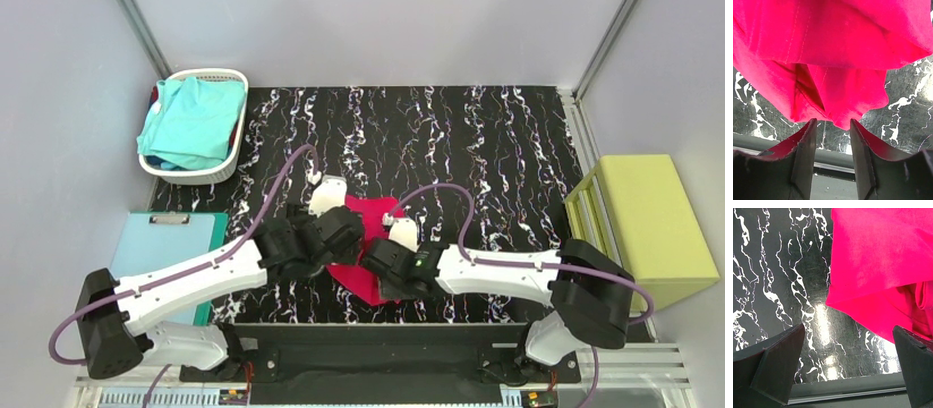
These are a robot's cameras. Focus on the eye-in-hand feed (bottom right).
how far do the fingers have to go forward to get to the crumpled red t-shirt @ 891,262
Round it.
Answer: around 0.09 metres
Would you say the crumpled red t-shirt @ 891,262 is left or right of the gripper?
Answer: right
